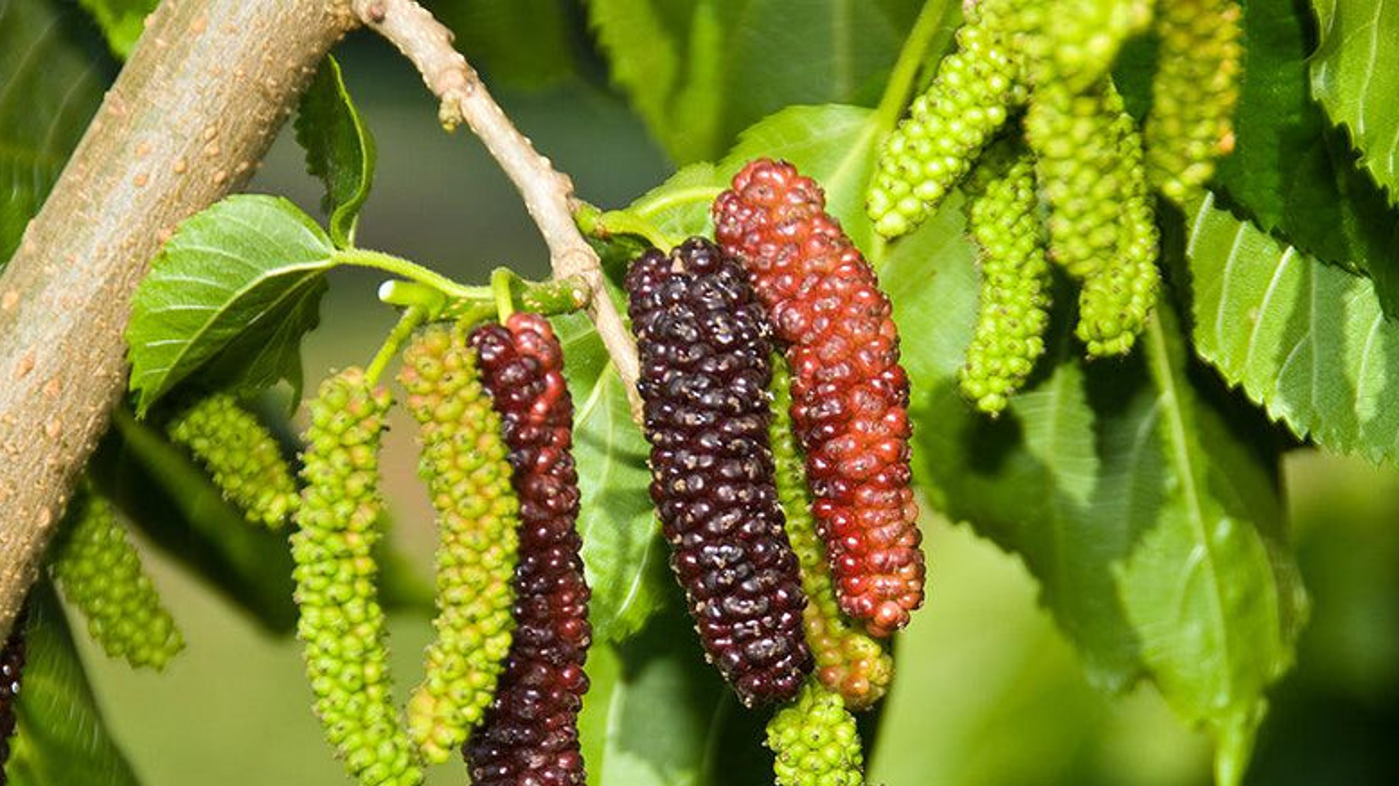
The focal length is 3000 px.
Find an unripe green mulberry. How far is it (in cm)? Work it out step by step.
Position in the image: (461, 538)
Edges: (446, 330), (461, 743)
Apparent size = √((461 - 446)² + (743 - 330)²) = 413 px
Physical size ≈ 5.2 cm
Depth = focal length · physical size / apparent size = 3000 · 5.2 / 413 = 37.8 cm
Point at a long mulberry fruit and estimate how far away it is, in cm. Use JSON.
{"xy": [540, 639], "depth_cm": 38.6}
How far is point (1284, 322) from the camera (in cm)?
44.6
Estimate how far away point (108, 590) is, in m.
0.446
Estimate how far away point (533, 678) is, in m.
0.386
